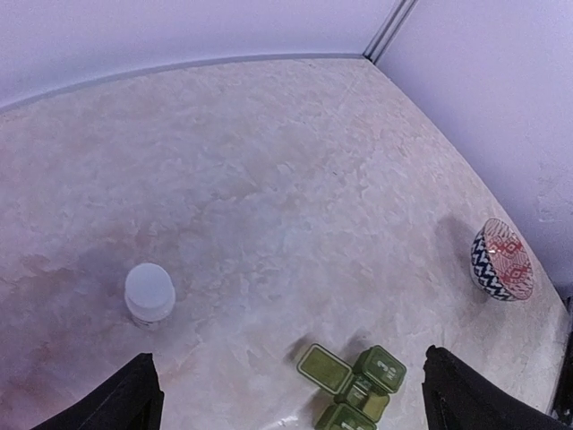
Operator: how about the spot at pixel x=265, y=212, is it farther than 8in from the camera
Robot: Yep.
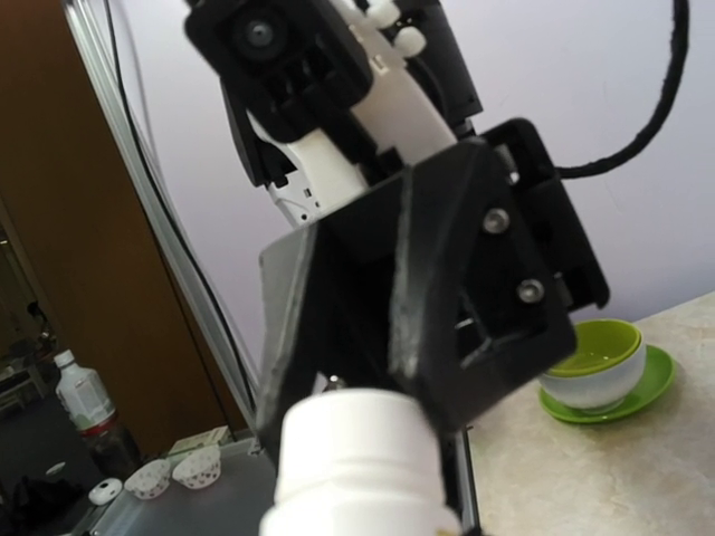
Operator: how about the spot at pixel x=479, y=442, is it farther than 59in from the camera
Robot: Nope.
